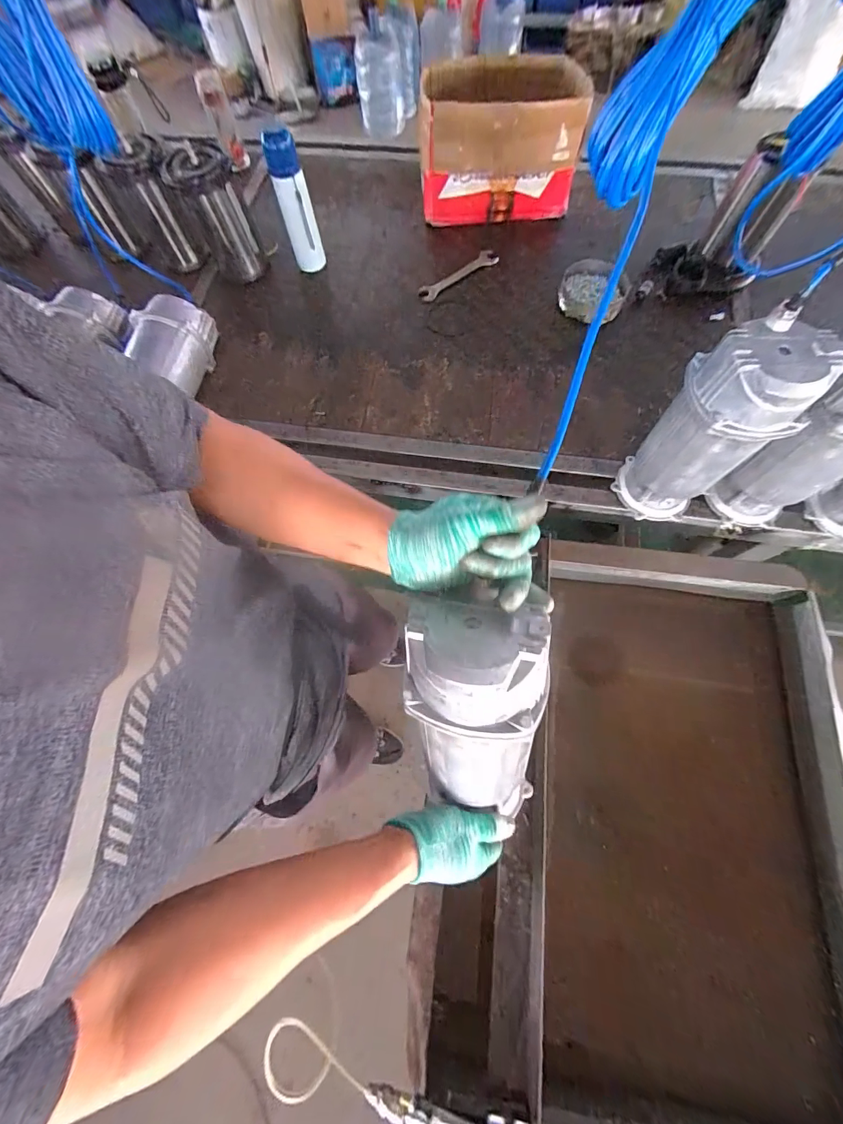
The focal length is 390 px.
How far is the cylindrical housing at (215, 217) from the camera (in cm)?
87.1
